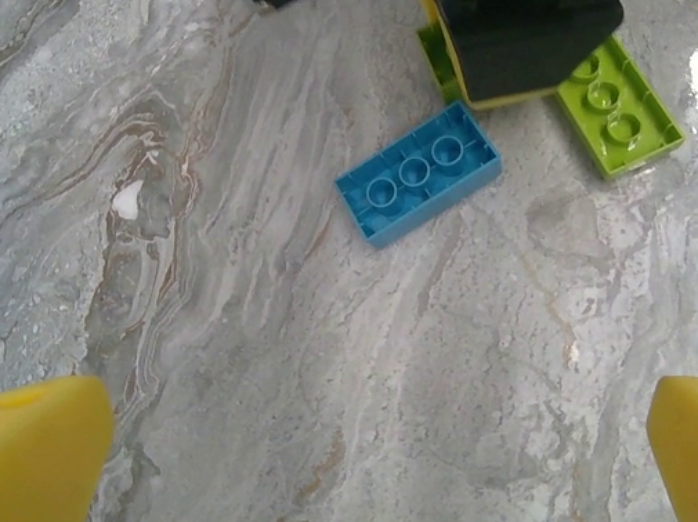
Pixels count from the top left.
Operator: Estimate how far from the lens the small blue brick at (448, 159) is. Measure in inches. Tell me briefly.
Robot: Roughly 9.0 in.
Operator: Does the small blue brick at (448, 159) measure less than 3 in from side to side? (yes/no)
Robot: Yes.
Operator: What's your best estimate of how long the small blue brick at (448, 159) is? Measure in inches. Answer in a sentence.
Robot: It measures roughly 2.5 in.
